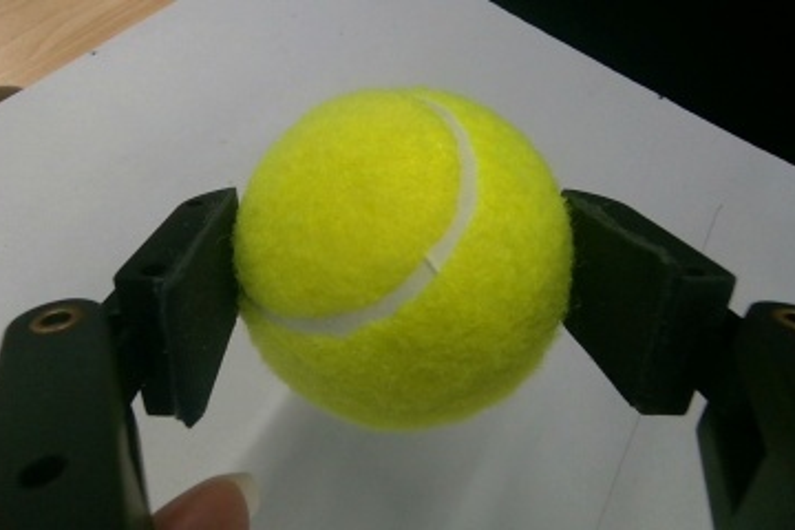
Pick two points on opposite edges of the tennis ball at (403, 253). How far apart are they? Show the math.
Physical span ~ 5.2 cm
Endpoints: (403, 89), (403, 427)
Span in the image = 427 - 89 = 338 px
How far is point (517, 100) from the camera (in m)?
0.268
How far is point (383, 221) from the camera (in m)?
0.062
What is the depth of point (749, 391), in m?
0.062
